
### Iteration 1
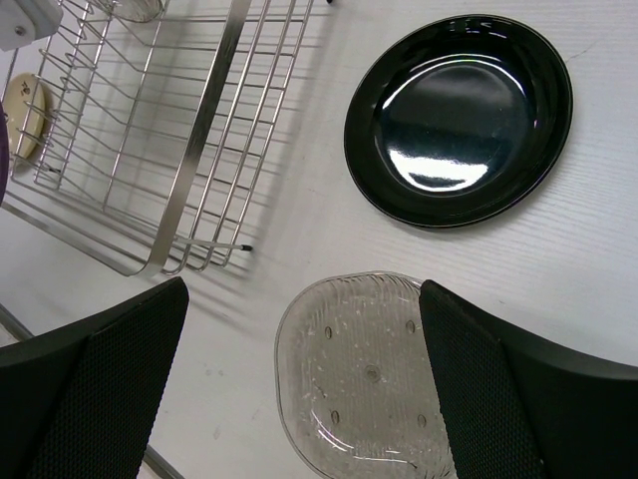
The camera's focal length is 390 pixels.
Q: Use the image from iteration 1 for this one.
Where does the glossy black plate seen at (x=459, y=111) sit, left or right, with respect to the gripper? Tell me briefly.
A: Hmm, right.

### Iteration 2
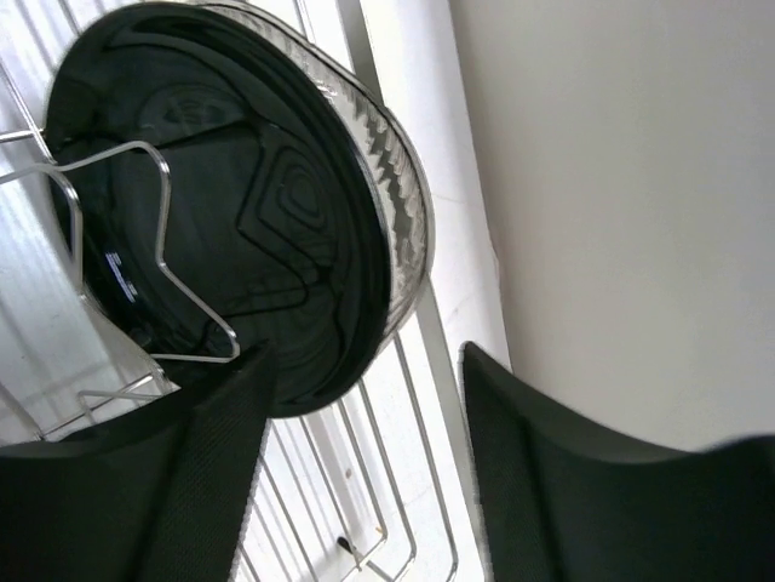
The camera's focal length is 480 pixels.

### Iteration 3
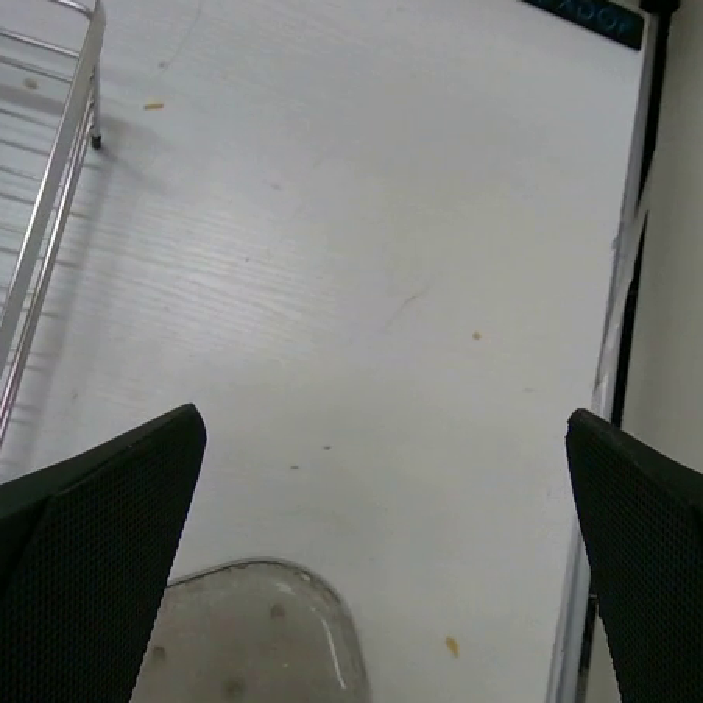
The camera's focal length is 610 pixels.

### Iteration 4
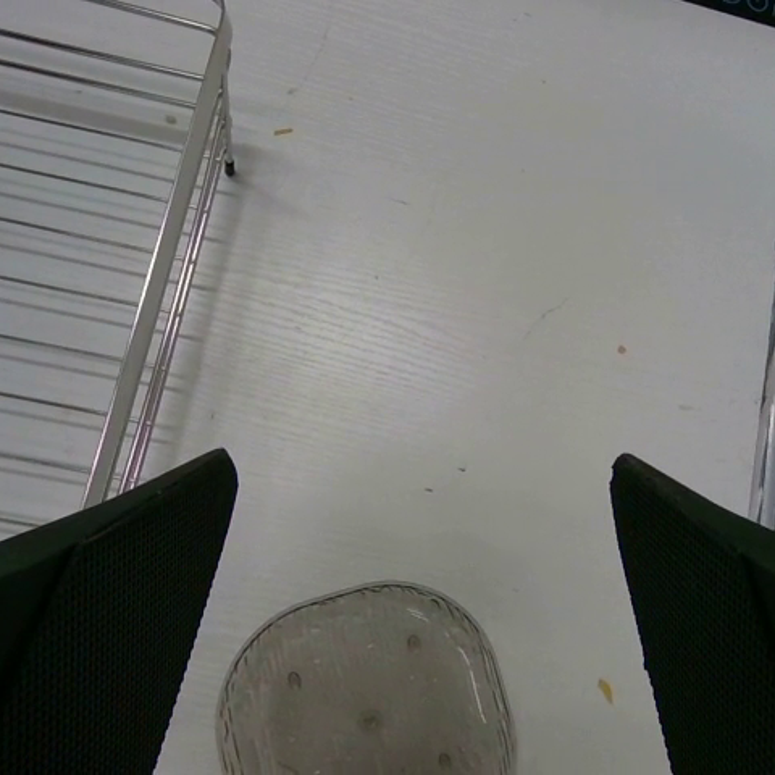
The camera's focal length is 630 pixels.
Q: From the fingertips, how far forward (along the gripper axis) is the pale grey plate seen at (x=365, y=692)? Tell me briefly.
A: Estimated 0.008 m.
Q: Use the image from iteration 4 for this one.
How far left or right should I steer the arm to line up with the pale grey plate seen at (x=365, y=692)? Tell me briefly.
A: About 0.038 m left, I think.

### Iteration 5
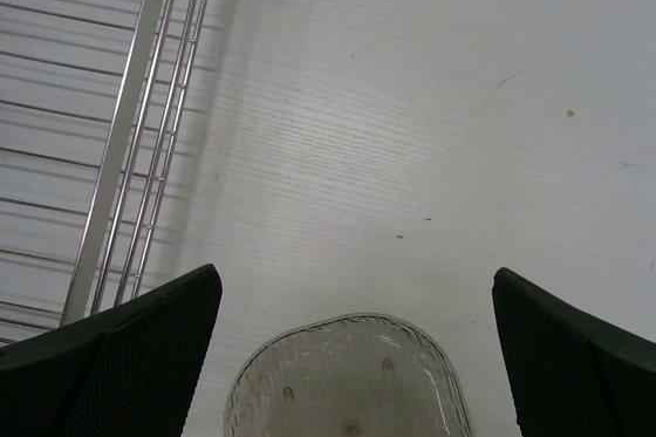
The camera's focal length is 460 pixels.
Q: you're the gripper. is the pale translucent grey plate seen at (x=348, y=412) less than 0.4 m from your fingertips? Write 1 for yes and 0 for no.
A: 1

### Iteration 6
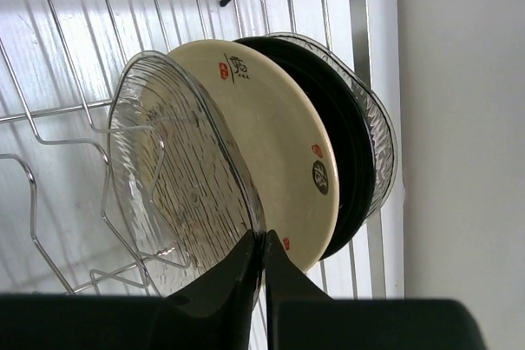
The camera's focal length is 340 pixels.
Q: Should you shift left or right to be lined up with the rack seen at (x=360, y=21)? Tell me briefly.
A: It's right for the rack seen at (x=360, y=21).
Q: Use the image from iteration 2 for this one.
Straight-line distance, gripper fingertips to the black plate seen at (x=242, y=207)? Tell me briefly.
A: Around 0.062 m to the black plate seen at (x=242, y=207).
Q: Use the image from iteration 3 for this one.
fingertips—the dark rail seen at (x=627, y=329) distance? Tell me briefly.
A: About 0.352 m.
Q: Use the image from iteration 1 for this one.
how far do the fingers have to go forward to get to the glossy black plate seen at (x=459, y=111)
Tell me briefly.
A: 0.163 m along the approach axis.
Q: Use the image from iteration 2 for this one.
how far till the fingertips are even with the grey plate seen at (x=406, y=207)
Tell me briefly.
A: Estimated 0.031 m.
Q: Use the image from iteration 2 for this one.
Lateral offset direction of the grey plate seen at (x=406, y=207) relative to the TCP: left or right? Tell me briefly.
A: Right, no doubt.
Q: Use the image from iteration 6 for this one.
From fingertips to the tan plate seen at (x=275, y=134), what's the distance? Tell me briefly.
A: It measures 0.062 m.
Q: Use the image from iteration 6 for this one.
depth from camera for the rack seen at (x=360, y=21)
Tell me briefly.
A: Somewhere near 0.219 m.
